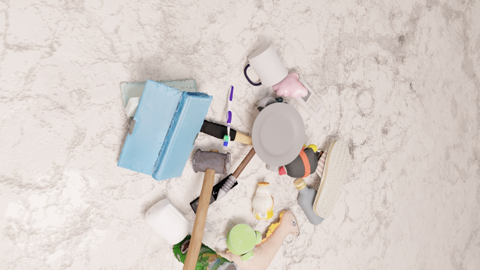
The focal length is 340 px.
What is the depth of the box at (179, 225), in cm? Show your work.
Edges: (148, 208), (210, 245)
True size ≈ 18.2 cm
Size in the image = √((210 − 148)² + (245 − 208)²) = 72 px
Depth = focal length × true size ÷ size in the image = 340 × 18.2 ÷ 72 = 85.9 cm
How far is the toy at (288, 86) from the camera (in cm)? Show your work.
Edges: (273, 89), (298, 74)
True size ≈ 8.8 cm
Size in the image = √((298 − 273)² + (89 − 74)²) = 29 px
Depth = focal length × true size ÷ size in the image = 340 × 8.8 ÷ 29 = 103.2 cm
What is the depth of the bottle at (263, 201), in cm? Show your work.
Edges: (262, 181), (262, 220)
True size ≈ 11.4 cm
Size in the image = 220 − 181 = 39 px
Depth = focal length × true size ÷ size in the image = 340 × 11.4 ÷ 39 = 99.4 cm
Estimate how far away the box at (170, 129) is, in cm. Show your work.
Edges: (189, 91), (156, 180)
True size ≈ 22.2 cm
Size in the image = √((189 − 156)² + (180 − 91)²) = 95 px
Depth = focal length × true size ÷ size in the image = 340 × 22.2 ÷ 95 = 79.5 cm
